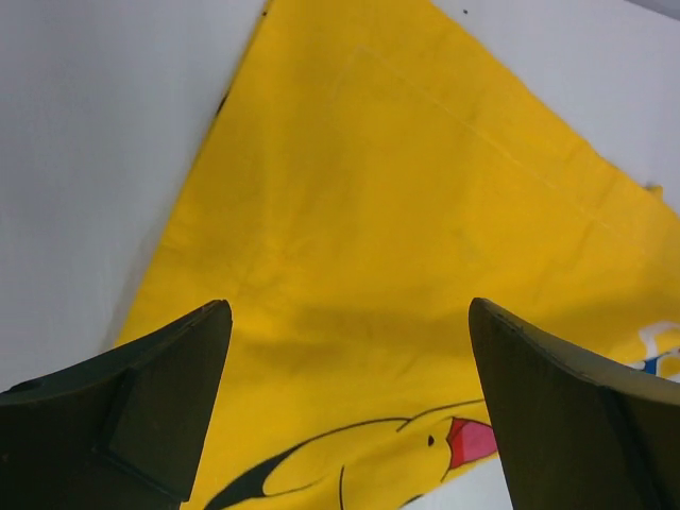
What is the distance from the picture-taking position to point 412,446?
28.7 centimetres

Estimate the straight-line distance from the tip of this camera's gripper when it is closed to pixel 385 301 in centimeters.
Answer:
10.3

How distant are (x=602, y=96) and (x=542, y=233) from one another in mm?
107

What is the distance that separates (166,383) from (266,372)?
0.13 meters

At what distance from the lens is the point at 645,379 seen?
7.9 cm

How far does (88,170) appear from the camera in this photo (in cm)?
17.4

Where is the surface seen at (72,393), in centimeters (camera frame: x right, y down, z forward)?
(-4.6, 2.3, 6.9)

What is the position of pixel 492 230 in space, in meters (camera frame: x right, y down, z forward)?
(0.097, -0.017, 0.272)

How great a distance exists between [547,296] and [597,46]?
0.583 feet

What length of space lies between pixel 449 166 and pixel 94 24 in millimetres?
187

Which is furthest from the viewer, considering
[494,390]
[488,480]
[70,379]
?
[488,480]

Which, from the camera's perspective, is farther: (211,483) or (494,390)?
(211,483)

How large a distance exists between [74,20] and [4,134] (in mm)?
52

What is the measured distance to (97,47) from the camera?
166 mm

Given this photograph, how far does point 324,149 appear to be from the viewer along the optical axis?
21.2 centimetres

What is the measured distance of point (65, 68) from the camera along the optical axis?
16.3 centimetres

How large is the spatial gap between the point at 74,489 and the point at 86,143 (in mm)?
147

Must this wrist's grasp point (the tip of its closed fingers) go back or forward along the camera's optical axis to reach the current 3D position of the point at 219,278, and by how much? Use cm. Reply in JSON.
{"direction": "forward", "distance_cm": 5.5}

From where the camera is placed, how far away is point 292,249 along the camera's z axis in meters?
0.22

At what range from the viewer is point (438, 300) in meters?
0.27

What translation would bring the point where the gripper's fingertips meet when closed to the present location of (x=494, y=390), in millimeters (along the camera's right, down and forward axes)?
(43, 21, -27)

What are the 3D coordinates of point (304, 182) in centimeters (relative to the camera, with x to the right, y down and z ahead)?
(-2.1, -3.7, 21.2)

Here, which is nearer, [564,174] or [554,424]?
[554,424]

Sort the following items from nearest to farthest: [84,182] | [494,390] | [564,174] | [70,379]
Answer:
[70,379] < [494,390] < [84,182] < [564,174]

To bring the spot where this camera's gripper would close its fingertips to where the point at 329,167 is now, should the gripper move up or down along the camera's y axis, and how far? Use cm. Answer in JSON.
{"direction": "up", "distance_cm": 6.5}

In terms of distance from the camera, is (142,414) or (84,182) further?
(84,182)

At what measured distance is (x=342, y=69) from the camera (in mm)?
207
